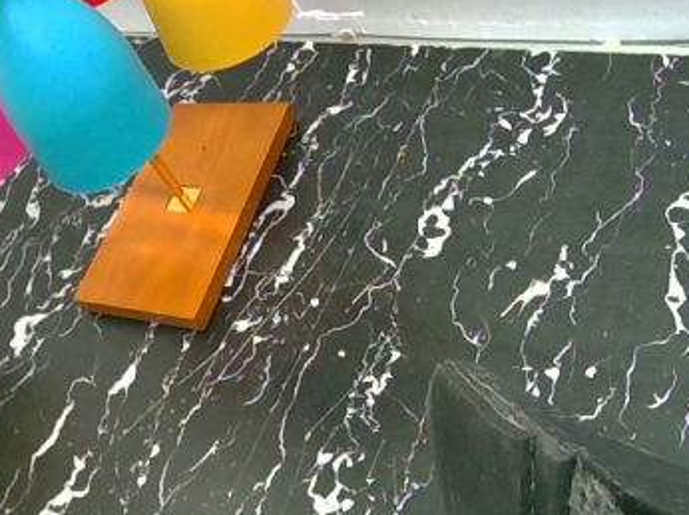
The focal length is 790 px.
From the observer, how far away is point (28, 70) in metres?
0.37

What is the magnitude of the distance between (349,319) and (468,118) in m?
0.19

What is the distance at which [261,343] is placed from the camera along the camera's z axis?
21.86 inches

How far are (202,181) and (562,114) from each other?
0.28m

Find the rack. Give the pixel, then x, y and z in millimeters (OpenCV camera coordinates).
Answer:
[190,209], at (-125, -38, 623)

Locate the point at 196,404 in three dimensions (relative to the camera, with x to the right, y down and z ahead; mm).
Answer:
(-105, 104, 542)

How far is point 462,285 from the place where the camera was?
535mm

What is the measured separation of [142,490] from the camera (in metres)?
0.52

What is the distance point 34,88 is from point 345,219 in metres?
0.27

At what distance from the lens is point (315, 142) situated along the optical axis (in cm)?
65.3

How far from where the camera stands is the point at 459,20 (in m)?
0.67

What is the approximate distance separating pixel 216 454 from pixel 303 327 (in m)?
0.11

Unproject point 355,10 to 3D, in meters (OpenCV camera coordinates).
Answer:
(0.008, -0.220, 0.714)

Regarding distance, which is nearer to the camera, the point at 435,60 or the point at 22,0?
the point at 22,0

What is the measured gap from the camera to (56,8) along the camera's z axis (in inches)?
14.64

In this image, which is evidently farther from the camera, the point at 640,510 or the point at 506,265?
the point at 506,265

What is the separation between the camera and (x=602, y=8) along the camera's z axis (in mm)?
616

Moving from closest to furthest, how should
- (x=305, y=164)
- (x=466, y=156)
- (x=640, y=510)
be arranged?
(x=640, y=510) → (x=466, y=156) → (x=305, y=164)
